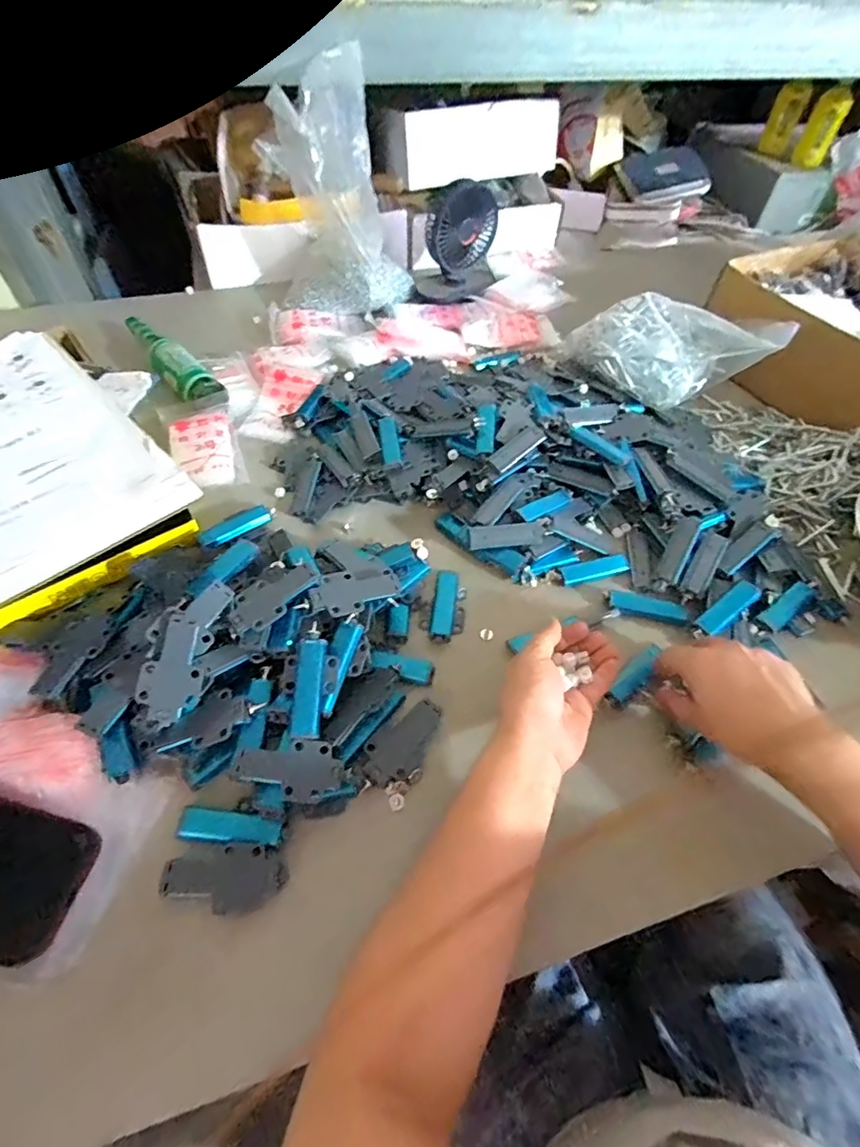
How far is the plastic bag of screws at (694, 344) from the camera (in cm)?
68.9
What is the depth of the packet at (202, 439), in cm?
60.7
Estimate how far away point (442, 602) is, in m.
0.492
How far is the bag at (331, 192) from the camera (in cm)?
72.6
